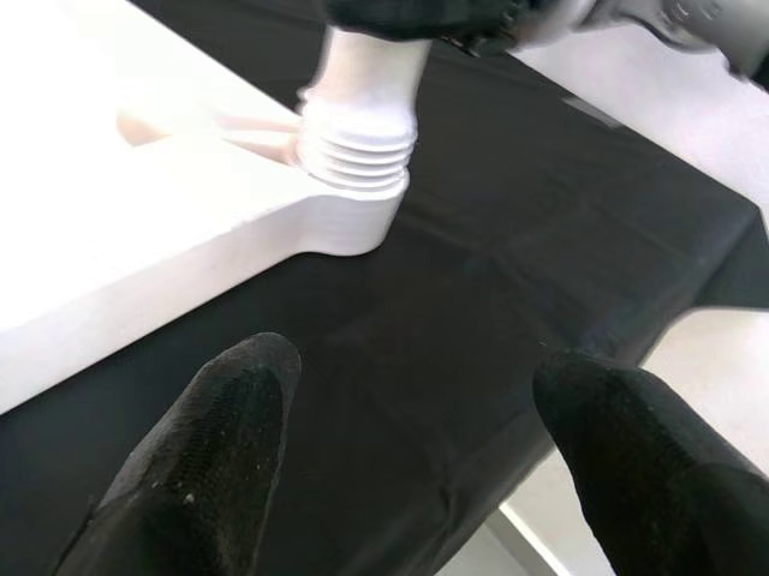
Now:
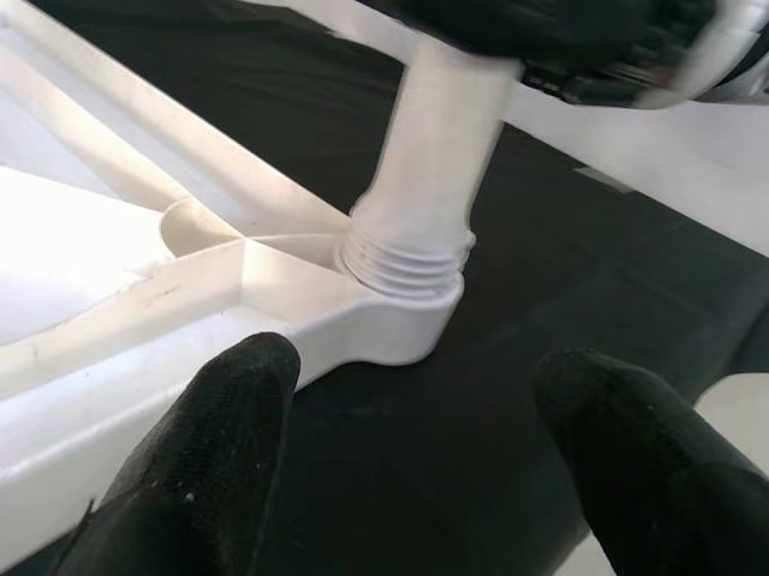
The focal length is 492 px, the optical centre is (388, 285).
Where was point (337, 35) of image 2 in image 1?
out of view
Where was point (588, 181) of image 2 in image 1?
[574, 112]
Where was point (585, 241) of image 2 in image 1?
[560, 168]
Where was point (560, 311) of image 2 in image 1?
[523, 230]
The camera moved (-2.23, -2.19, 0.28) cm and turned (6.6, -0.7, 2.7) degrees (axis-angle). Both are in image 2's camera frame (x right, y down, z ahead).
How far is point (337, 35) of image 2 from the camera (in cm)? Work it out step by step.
Match in image 1: out of view, so can't triangulate
Depth ≈ 86.1 cm
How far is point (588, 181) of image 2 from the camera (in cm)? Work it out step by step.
Match in image 1: (574, 112)
Lens distortion: small
With the camera's turn undone = (574, 112) rotated by (-6.6, 0.7, -2.7) degrees = (568, 164)
Disparity in x = 568 - 588 = -20 px
Pixels from centre = 568 - 388 = 180 px
Depth = (focal length × move right - pixels from centre × move ahead) / disparity = (492 × (-2.23) - 180 × 0.28) / (-20) = (-1097.16 - 50.4) / (-20) = -1147.56 / (-20) = 57.4 cm
